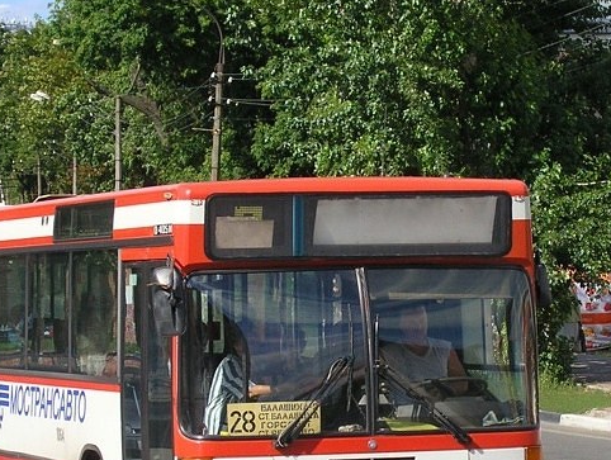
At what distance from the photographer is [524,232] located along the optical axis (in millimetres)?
10700

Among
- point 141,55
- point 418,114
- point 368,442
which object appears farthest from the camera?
point 141,55

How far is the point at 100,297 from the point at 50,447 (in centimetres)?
143

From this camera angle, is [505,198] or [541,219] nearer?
[505,198]

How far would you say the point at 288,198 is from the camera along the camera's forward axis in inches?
406

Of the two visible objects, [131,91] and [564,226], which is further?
[131,91]

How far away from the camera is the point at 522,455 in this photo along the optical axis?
10.4 m

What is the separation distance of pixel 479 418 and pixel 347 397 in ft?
2.68

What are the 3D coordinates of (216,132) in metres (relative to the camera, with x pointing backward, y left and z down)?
(-43.53, 2.15, -2.35)

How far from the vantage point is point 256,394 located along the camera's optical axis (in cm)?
1000

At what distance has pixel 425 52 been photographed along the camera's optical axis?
105ft

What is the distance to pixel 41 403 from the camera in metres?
12.6

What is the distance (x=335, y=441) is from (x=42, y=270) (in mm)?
3593

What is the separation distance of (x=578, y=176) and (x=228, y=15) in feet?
36.1

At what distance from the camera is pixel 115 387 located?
11.1 metres

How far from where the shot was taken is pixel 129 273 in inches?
435

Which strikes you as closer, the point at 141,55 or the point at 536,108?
the point at 536,108

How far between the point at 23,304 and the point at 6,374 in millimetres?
651

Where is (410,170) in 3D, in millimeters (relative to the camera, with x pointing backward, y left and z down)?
(-33532, -1937, -1103)

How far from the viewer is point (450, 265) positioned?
10.5m

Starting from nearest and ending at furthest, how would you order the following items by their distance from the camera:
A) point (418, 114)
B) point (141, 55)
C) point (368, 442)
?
1. point (368, 442)
2. point (418, 114)
3. point (141, 55)

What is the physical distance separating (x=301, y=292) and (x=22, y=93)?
67039 millimetres

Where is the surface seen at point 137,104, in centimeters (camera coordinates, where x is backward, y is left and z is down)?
(-5912, 550, -411)
